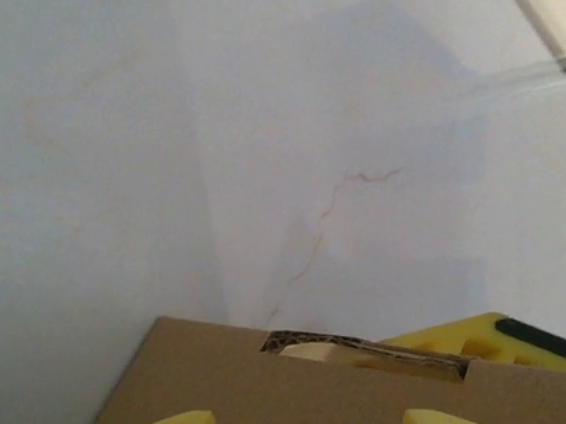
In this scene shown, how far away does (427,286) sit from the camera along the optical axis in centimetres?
33.8

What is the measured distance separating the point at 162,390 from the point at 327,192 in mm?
138

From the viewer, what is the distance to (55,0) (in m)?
0.17

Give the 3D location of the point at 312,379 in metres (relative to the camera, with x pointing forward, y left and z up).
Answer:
(0.133, -0.007, -0.042)

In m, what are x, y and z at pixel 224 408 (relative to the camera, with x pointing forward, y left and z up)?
(0.138, 0.015, -0.051)

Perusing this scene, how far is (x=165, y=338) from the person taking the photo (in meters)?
0.17

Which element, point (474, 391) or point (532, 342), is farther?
point (532, 342)

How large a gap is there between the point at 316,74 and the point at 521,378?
0.605 feet

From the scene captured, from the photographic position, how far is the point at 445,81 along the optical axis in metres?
0.38

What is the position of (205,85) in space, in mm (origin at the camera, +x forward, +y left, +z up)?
(210, 30, 48)

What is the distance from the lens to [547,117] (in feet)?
1.86

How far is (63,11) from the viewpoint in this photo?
16.9 cm

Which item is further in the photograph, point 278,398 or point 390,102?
point 390,102

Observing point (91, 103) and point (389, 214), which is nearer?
point (91, 103)

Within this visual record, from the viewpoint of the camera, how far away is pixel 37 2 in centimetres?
16.3

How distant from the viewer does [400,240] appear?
0.32m

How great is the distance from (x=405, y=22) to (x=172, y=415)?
0.915ft

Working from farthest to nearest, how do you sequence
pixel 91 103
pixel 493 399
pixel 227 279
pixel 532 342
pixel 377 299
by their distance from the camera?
pixel 377 299 → pixel 227 279 → pixel 91 103 → pixel 532 342 → pixel 493 399

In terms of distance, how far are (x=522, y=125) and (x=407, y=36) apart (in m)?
0.22

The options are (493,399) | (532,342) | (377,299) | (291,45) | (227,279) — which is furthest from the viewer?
(377,299)

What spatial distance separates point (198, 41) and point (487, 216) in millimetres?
294

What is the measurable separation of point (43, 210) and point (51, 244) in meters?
0.01

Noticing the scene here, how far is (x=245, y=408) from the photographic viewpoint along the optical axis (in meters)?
0.14
